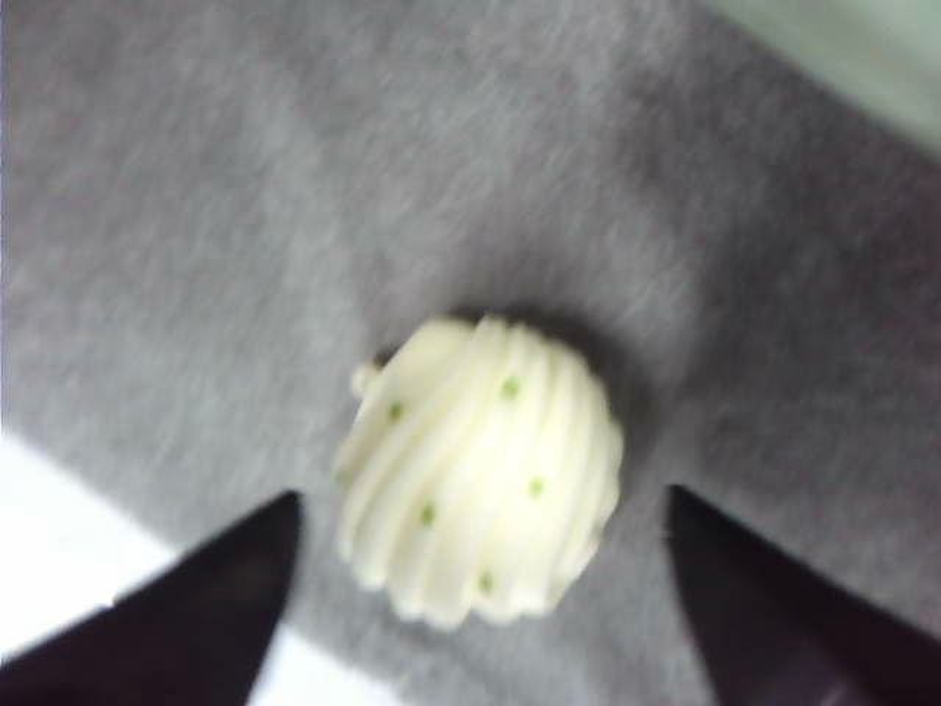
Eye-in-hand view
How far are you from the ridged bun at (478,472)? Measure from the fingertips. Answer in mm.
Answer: My estimate: 17 millimeters.
